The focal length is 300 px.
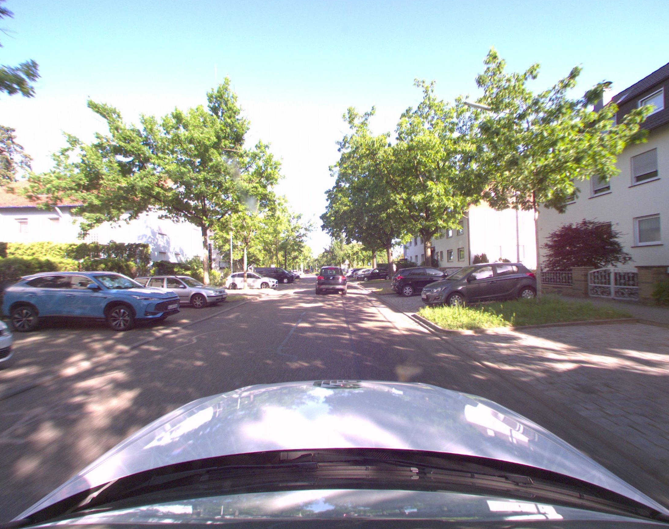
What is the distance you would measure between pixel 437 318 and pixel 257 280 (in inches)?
761

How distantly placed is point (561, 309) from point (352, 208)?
15.3 meters

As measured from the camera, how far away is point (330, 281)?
16084mm

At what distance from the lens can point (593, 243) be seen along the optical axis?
1215cm

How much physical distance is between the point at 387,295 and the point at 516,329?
381 inches

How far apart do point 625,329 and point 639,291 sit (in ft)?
12.8

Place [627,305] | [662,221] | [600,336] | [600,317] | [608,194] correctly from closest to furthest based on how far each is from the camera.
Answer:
[600,336], [600,317], [627,305], [662,221], [608,194]

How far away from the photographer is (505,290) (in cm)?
1013

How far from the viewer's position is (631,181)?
1380 centimetres

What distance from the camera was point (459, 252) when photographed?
32.4m

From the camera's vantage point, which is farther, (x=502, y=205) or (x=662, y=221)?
(x=662, y=221)

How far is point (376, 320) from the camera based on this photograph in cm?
862

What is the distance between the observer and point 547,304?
7.67 m

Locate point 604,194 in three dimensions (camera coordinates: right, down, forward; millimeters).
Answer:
(13718, -3504, 15142)

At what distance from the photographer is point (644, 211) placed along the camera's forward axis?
13236 mm

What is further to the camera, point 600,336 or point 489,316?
point 489,316

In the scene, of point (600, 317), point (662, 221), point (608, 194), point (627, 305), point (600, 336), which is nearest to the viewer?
point (600, 336)

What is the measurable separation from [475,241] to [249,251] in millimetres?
24389

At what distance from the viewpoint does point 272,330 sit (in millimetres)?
7227

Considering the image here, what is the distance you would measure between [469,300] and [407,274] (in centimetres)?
528

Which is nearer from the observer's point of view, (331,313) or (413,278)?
(331,313)

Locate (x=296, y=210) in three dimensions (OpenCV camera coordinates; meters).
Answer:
(-5.73, -7.95, 44.54)

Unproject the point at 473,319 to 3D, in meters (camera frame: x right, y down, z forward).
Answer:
(3.30, 1.29, 7.05)
